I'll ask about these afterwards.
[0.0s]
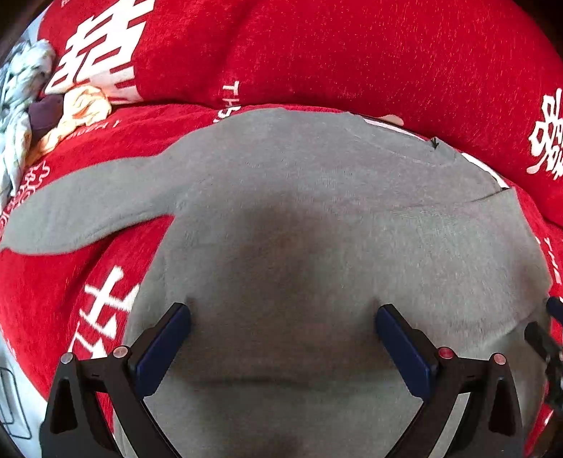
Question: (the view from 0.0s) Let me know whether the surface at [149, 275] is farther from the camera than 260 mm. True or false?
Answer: False

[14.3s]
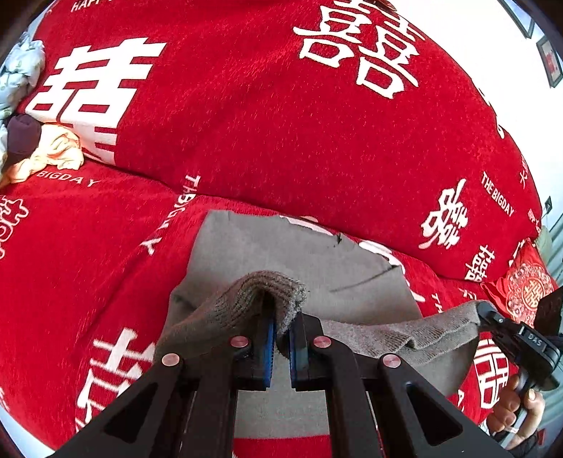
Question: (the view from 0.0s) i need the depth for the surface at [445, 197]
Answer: 177 mm

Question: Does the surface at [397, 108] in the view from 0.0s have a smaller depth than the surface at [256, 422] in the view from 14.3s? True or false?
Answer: False

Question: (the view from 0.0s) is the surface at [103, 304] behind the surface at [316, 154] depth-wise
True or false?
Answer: False

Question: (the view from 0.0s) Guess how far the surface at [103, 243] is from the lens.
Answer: 160 mm

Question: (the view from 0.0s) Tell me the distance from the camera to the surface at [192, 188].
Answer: 159 mm

